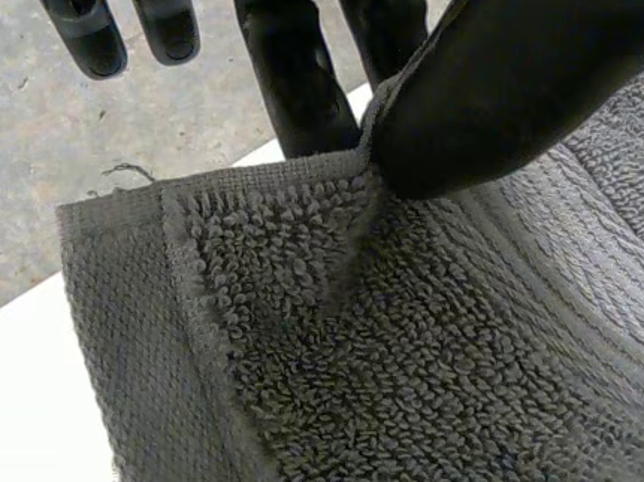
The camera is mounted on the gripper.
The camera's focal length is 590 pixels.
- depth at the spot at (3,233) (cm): 51
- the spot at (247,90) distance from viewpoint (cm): 58
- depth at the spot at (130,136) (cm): 54
